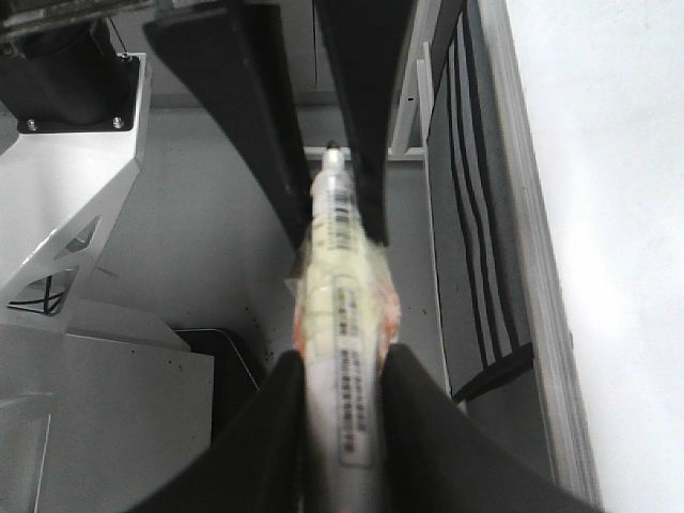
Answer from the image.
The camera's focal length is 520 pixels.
Input: How far does the spot at pixel [172, 190] lie from the point of view of this shot? [inches] Round it. Format: JSON
Output: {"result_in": 49}
Input: The spot at pixel [222, 19] — depth? [inches] Round it. Format: JSON
Output: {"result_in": 4}
Input: What's the distance between the spot at pixel [87, 252] and the spot at pixel [213, 462]? [inches] Round it. Format: JSON
Output: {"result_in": 18}
Input: What's the depth of the spot at pixel [198, 205] in this frame? [inches] Round it. Format: JSON
Output: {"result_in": 49}
Input: How far off is the spot at pixel [170, 182] from the spot at pixel [222, 19]? [inches] Round it. Format: JSON
Output: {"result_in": 48}
Input: depth from camera for the spot at pixel [87, 252]
[inches] Round it. Format: JSON
Output: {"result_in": 19}
Input: From the camera, how far is the spot at pixel [213, 462]? [inches] Round it. Format: JSON
Output: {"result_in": 3}
